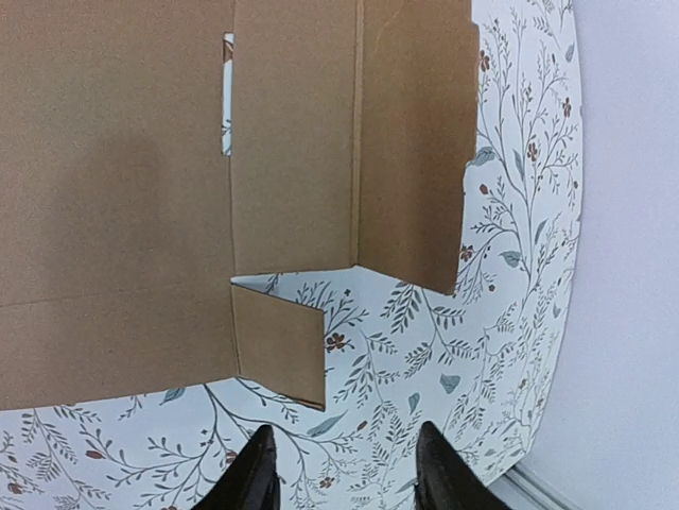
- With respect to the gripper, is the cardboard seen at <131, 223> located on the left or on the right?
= left
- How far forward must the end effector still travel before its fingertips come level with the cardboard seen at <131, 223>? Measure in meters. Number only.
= 0.076
